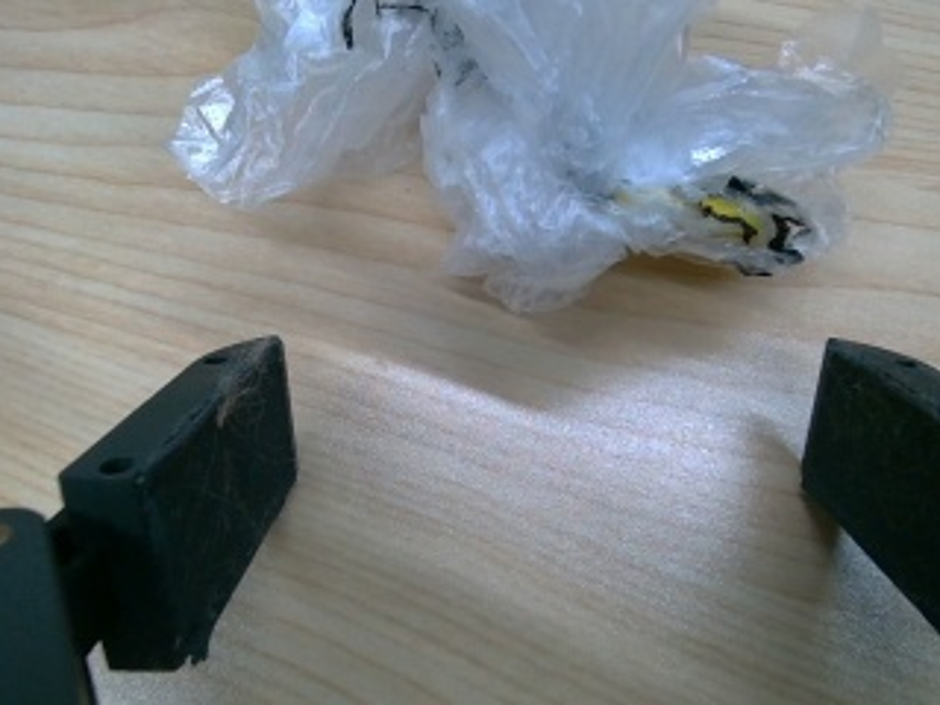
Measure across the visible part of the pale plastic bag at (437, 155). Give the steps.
True size: about 10.7 cm
Opposite edges: (177, 155), (870, 155)
Size in pixels = 870 - 177 = 693 px
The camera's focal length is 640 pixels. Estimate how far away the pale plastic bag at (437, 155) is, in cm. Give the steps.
Depth = focal length * true size / size in pixels = 640 * 10.7 / 693 = 9.9 cm
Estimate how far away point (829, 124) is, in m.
0.10
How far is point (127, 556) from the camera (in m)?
0.06
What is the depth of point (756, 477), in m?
0.10
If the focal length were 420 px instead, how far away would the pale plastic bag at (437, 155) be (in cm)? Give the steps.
Depth = focal length * true size / size in pixels = 420 * 10.7 / 693 = 6.5 cm
